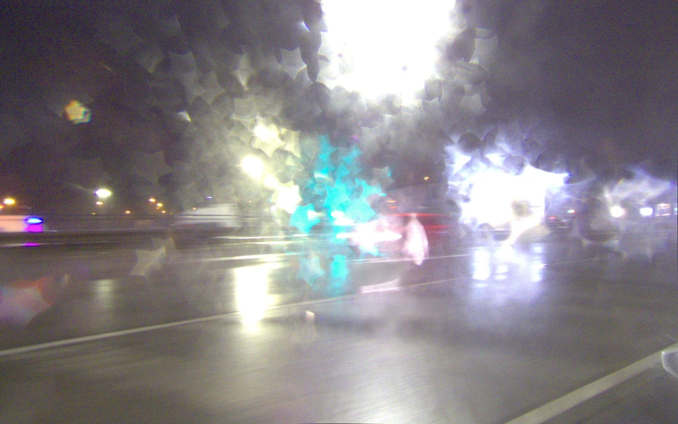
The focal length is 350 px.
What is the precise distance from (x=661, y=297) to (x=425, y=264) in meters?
6.91

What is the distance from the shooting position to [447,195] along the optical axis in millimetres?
38518

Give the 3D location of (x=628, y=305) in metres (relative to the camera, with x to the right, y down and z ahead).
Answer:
(4.66, 1.42, 5.64)

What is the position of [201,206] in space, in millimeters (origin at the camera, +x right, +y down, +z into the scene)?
(-6775, -371, 16837)

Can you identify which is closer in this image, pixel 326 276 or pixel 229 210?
pixel 326 276

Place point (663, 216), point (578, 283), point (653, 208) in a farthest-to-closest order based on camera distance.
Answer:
point (663, 216) → point (653, 208) → point (578, 283)

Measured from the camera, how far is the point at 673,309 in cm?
547

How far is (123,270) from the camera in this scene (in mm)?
8492

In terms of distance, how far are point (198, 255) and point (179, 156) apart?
3935 mm

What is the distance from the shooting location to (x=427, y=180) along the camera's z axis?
38.2 m

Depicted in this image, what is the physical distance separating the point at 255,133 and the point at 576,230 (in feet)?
76.3

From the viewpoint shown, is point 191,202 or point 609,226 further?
point 609,226

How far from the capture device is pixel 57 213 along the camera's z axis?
12.4m

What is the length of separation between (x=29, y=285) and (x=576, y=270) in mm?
14044

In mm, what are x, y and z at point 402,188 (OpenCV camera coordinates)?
(6791, -2805, 39132)

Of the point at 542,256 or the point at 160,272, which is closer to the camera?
the point at 160,272

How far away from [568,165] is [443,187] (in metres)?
13.9

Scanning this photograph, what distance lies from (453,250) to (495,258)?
249 cm

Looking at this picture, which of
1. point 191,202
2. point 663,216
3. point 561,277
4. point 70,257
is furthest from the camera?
point 663,216

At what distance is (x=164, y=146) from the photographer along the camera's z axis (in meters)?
11.9

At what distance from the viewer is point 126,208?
13.5 metres

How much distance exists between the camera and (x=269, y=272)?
8.18 m

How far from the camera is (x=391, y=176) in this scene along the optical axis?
42.5 meters
